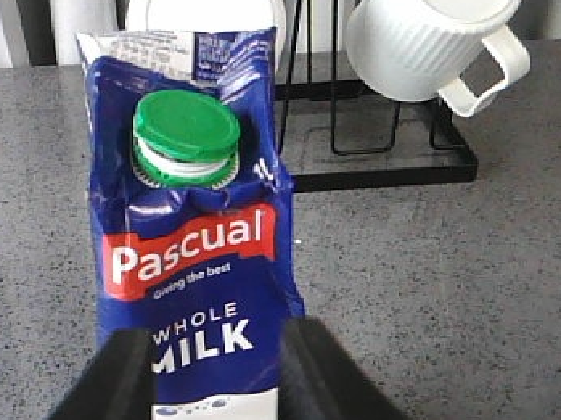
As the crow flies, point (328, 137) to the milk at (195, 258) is 14.0 inches.
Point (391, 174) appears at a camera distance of 20.5 inches.
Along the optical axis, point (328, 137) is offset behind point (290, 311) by 12.8 inches.
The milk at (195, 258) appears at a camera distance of 8.8 inches.
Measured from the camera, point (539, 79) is 25.9 inches away.
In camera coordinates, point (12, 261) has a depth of 17.9 inches.
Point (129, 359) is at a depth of 4.0 inches.
